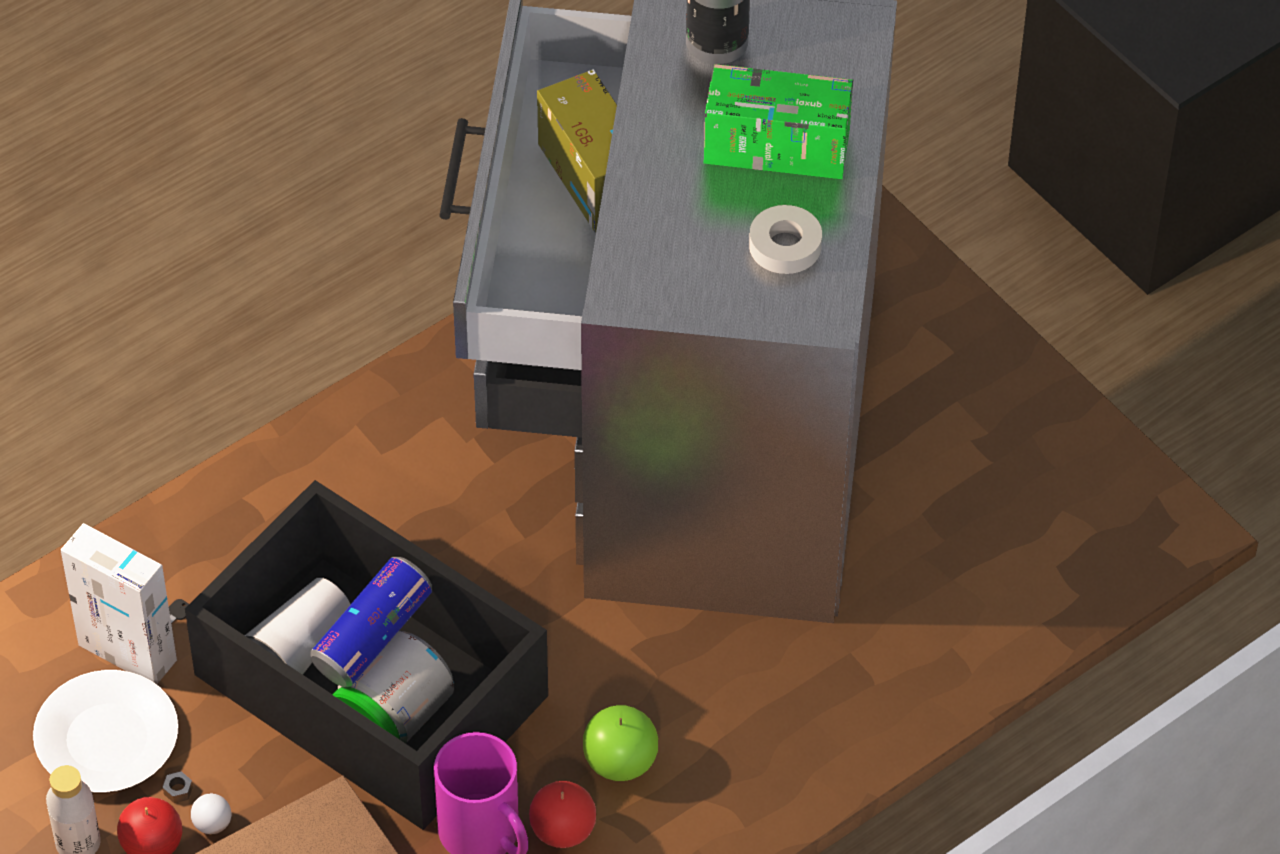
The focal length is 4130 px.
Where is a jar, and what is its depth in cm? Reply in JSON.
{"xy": [401, 686], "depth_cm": 408.0}
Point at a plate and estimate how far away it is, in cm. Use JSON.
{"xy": [107, 729], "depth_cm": 414.7}
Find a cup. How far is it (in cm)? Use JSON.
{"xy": [301, 623], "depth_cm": 414.8}
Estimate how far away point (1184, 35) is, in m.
5.126
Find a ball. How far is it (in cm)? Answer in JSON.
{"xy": [211, 813], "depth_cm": 405.0}
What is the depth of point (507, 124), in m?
4.078
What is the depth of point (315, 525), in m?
4.217
